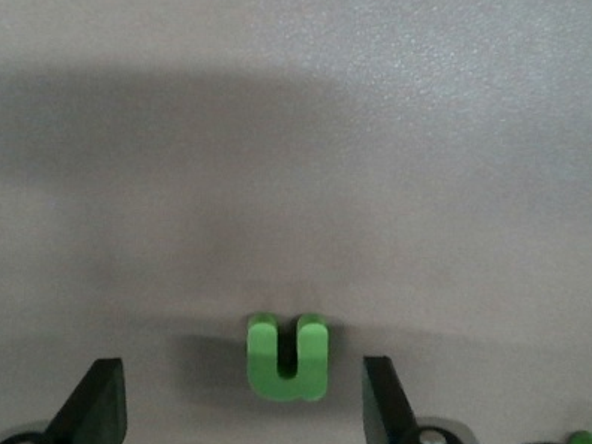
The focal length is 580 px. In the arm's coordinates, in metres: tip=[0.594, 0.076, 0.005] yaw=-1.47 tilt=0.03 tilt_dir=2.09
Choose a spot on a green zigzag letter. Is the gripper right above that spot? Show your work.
Green zigzag letter: at (275, 383)
Going straight down, the gripper lands at: (243, 376)
Gap right in the picture ≈ 0.009 m
Gap up in the picture ≈ -0.003 m
Picture right, in the arm's axes = (cos(yaw), sin(yaw)) = (cos(-1.47), sin(-1.47)) = (0.101, -0.995)
Picture up, in the arm's axes = (-sin(yaw), cos(yaw)) = (0.995, 0.101)
Move = gap right × picture right + gap up × picture up = 0.009 × (0.101, -0.995) + (-0.003) × (0.995, 0.101) = (-0.002, -0.009) m
Target = tip + move = (0.594, 0.076) + (-0.002, -0.009) = (0.592, 0.067) m
Distance to move = √((-0.002)² + (-0.009)²) = 0.009 m
Lined up (within 0.02 m)? 0.009 < 0.02, so yes
